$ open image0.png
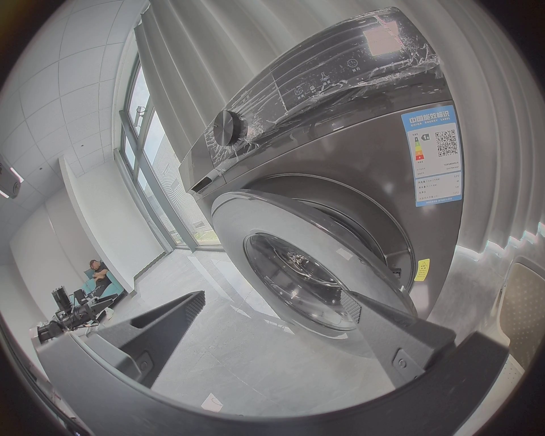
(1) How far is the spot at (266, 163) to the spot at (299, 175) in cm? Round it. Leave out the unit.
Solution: 6
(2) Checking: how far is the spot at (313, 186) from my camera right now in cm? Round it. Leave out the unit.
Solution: 21
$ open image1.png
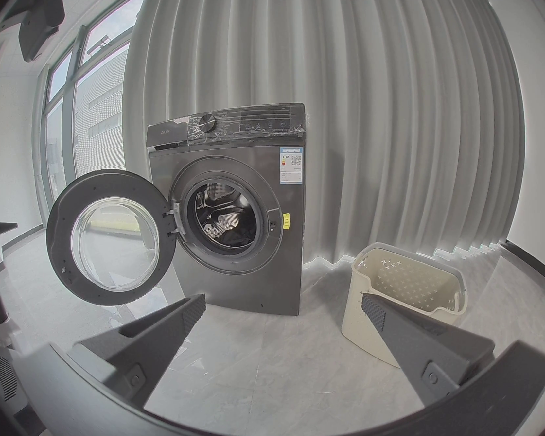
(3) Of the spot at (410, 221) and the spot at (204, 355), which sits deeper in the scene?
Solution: spot at (410, 221)
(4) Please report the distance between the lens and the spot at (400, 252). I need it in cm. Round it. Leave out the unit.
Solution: 56
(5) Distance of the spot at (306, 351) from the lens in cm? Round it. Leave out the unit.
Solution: 55
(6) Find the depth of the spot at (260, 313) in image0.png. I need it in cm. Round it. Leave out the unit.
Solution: 79
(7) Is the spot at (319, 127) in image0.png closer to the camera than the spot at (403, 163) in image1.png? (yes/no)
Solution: yes
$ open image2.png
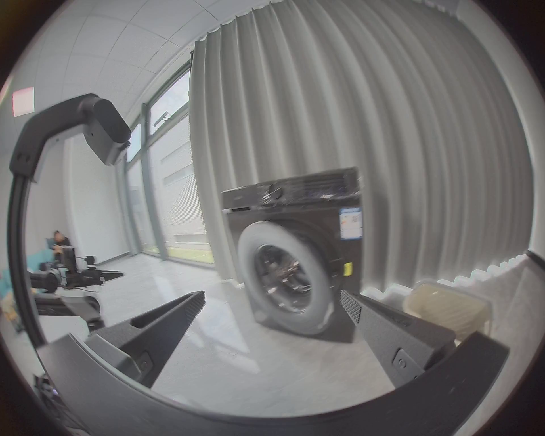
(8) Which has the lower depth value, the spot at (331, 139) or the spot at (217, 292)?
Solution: spot at (331, 139)
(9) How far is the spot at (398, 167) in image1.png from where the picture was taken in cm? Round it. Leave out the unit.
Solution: 82
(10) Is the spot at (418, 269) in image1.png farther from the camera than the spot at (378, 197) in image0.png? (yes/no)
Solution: yes
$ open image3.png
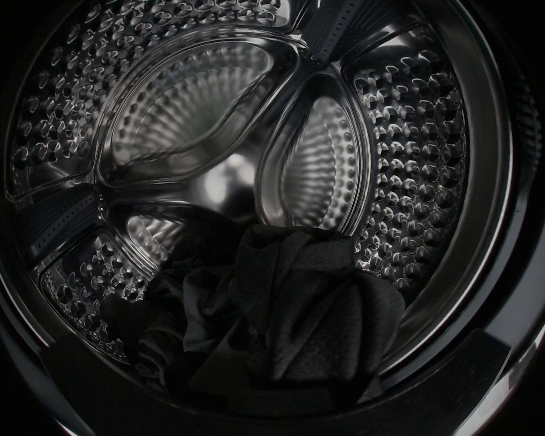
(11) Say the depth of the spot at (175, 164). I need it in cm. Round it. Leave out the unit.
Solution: 17
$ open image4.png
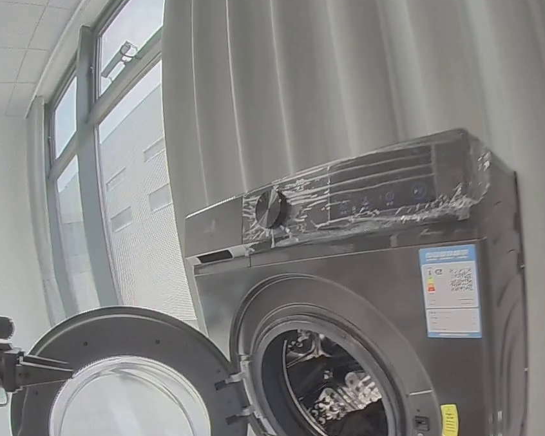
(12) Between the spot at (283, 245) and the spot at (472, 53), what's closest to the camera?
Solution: spot at (283, 245)
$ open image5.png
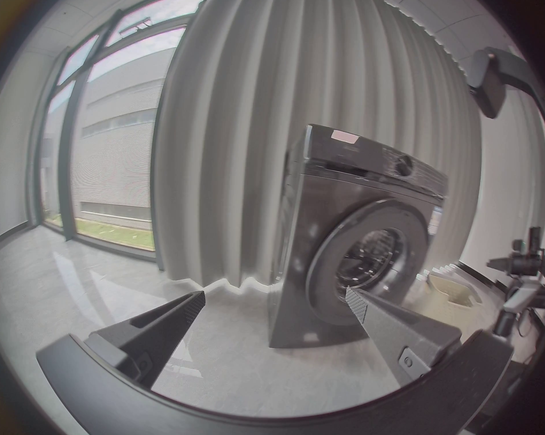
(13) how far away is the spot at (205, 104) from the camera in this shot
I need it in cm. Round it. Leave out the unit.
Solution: 56
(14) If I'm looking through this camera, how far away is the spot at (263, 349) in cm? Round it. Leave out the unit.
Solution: 52
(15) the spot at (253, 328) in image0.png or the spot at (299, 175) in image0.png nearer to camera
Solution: spot at (299, 175) in image0.png
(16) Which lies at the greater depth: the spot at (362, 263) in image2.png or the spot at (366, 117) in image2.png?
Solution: spot at (366, 117) in image2.png
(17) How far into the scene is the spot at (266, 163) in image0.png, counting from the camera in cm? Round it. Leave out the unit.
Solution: 22
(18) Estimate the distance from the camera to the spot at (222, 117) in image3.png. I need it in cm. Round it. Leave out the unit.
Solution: 16
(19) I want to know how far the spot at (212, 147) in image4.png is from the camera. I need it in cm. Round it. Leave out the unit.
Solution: 128
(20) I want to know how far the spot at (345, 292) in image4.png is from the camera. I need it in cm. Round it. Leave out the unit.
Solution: 44
